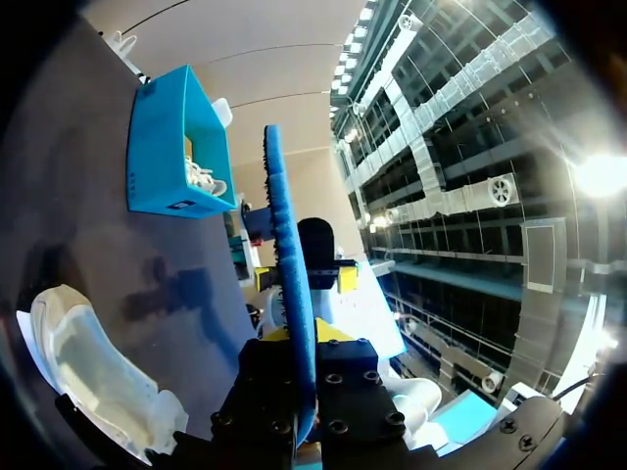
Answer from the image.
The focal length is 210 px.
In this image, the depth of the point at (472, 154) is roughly 307cm.
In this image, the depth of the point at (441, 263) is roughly 495cm.
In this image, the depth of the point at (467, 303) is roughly 402cm.
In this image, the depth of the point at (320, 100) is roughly 210cm.
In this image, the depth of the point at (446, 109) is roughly 284cm.
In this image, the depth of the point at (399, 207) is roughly 563cm.
